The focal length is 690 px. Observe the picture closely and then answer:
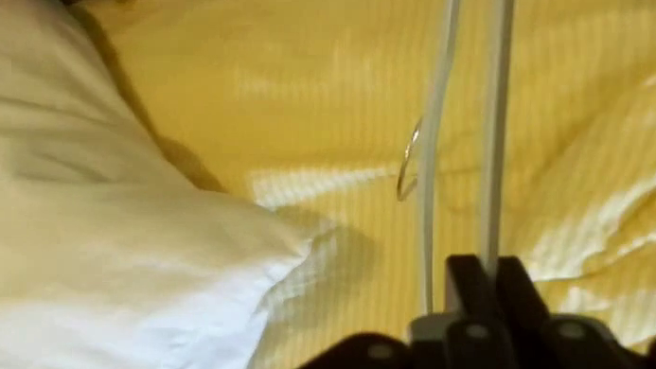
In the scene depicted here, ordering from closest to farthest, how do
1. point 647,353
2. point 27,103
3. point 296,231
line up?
1. point 647,353
2. point 296,231
3. point 27,103

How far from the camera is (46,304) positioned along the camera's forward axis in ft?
1.245

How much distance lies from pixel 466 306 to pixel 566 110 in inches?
10.18

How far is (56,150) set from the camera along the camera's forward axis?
0.429 meters

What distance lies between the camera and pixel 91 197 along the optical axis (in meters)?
0.389

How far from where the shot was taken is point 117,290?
37.6cm

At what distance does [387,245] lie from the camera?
1.420 ft

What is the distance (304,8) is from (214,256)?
18.9cm

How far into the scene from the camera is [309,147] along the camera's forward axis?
463 millimetres

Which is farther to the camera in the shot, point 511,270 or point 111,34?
point 111,34

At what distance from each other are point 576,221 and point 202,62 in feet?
0.960

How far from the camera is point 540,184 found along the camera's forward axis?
0.367 metres

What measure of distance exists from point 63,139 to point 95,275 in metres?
0.107

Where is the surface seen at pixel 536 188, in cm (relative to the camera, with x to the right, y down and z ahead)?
(11.3, 0.2, 37.1)

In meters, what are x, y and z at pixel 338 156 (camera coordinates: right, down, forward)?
(0.007, -0.018, 0.450)

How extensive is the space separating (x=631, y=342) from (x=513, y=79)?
0.156 m

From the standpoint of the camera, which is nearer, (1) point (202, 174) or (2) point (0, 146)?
(2) point (0, 146)

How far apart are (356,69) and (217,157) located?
0.409ft

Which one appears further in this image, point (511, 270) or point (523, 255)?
point (523, 255)

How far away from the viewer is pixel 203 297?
37.8cm

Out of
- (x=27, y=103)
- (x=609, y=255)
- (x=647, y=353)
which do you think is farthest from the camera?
(x=27, y=103)

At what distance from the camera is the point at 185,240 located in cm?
37.6

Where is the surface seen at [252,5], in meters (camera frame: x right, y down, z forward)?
(-0.052, -0.125, 0.496)
